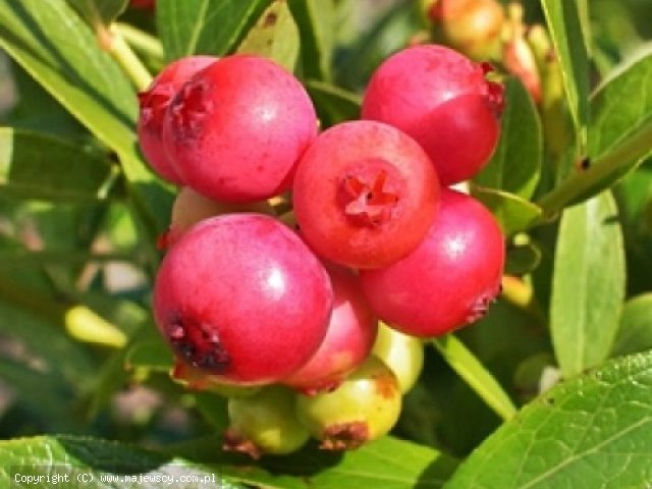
Operator: narrower than 2.7 inches, the cluster of pink berries? Format: JSON
Robot: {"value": true}
Operator: How wide is the green leaf at (x=587, y=284) where the fingers would close on it? Answer in inches. Format: JSON
Robot: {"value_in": 0.3}
Operator: For the green leaf at (x=587, y=284) and the pale green unripe fruit at (x=354, y=408), which is farther from the camera? Format: JSON
Robot: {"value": "green leaf"}
Operator: depth of the cluster of pink berries
Answer in inches. Format: JSON
Robot: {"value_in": 6.2}
